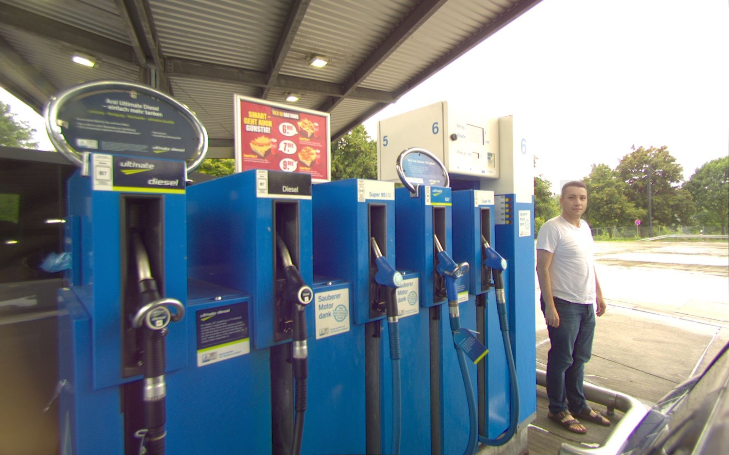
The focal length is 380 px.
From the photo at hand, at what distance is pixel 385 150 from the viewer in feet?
7.27

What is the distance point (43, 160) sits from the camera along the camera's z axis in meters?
1.93

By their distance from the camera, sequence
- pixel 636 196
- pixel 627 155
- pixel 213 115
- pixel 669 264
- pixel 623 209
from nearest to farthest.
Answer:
pixel 213 115, pixel 669 264, pixel 623 209, pixel 636 196, pixel 627 155

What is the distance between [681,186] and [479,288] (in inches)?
2318

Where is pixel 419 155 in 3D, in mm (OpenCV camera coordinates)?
(284, -310, 1792)

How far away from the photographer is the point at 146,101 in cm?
100

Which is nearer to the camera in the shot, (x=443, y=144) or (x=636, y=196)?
(x=443, y=144)

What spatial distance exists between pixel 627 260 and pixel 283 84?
1892cm

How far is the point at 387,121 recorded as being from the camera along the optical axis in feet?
7.13

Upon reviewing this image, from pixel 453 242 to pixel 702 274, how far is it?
17648 mm

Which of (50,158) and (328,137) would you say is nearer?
(328,137)

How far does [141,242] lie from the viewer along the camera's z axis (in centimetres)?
141

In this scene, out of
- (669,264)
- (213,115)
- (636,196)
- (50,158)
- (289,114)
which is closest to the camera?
(213,115)

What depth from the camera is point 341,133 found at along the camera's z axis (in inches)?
65.7

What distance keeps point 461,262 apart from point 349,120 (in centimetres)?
1392

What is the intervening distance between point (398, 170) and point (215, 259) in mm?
1320

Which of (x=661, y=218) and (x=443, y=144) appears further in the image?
(x=661, y=218)

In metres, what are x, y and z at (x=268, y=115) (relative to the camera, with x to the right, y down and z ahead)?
(-0.37, -0.42, 1.53)

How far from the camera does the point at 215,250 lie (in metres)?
2.35

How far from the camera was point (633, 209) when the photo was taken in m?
46.5

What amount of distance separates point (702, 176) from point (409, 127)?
6711 centimetres

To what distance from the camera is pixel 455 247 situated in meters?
24.7

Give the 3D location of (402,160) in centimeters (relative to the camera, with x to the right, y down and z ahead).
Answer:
(19, -27, 166)
